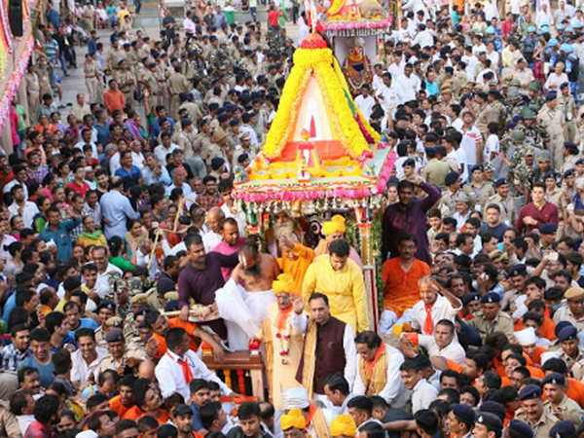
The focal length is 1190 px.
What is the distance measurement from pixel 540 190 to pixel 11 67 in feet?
26.4

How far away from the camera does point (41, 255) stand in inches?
519

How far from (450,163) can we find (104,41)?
13926mm

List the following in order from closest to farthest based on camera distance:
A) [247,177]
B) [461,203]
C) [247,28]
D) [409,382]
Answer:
[409,382], [247,177], [461,203], [247,28]

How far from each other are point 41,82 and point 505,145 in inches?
326

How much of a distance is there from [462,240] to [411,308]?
1.68 meters

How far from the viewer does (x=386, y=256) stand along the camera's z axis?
1235 centimetres

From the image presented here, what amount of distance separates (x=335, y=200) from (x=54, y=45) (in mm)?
13808

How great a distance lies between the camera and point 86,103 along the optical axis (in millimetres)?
22125

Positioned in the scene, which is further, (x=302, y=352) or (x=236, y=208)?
(x=236, y=208)

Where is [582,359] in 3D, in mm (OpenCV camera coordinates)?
(2453, 1187, 10062)

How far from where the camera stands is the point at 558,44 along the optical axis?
81.9ft

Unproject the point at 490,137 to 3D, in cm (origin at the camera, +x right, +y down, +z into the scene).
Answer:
(295, -121, 1777)

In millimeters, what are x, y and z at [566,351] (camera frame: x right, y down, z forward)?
(2347, 1134, 10172)

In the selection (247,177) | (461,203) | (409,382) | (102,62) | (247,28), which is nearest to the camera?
(409,382)

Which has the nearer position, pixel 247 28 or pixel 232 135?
pixel 232 135

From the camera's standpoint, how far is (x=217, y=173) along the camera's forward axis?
57.2 feet

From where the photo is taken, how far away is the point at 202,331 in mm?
10805

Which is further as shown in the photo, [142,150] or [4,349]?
[142,150]

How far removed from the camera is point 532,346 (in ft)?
34.3

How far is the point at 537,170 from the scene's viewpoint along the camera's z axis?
53.1ft

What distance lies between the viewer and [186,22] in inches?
1145

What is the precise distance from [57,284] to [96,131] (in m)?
6.46
